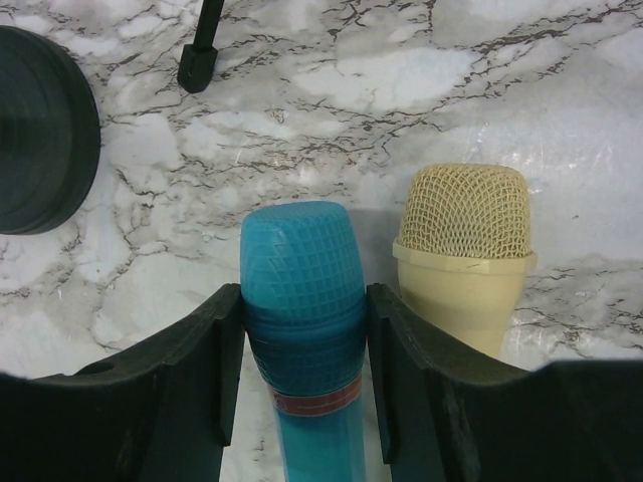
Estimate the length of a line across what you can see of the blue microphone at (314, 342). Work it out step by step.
Actual size ≈ 3.9 cm
Edge pixels: (251, 345), (364, 340)
Size in pixels = sqrt((364 - 251)^2 + (345 - 340)^2) = 113 px
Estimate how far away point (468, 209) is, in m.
0.127
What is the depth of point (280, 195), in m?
0.187
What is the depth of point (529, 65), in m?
0.156
